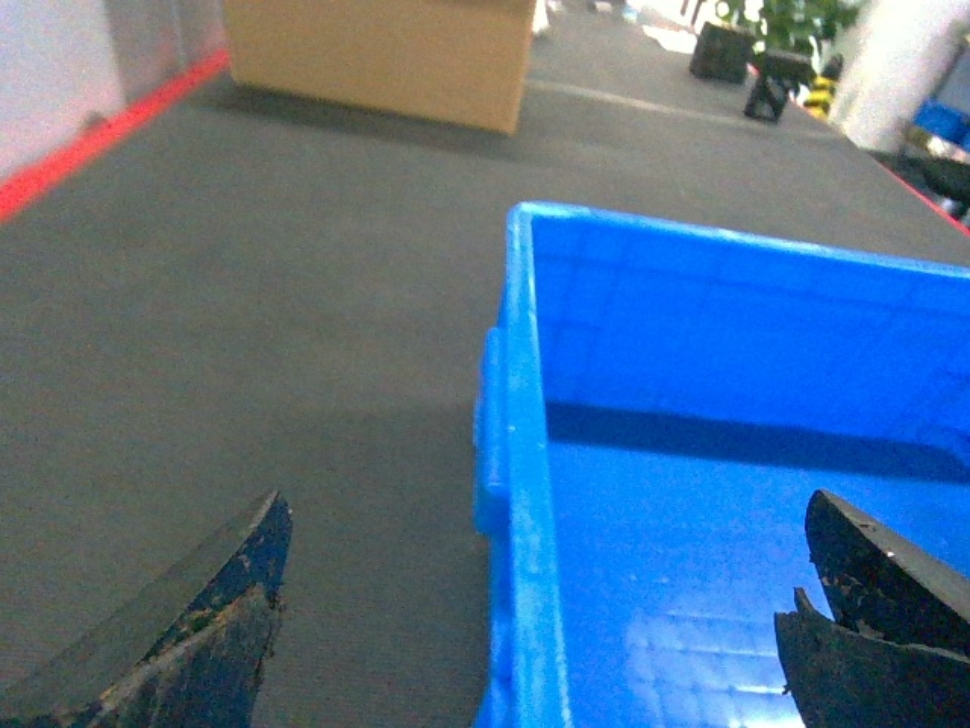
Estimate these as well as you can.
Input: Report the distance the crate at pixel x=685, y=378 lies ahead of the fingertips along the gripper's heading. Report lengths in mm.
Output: 346 mm.
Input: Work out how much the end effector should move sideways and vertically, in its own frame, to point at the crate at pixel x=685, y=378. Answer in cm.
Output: Move 14.3 cm to the right and 18.0 cm down.
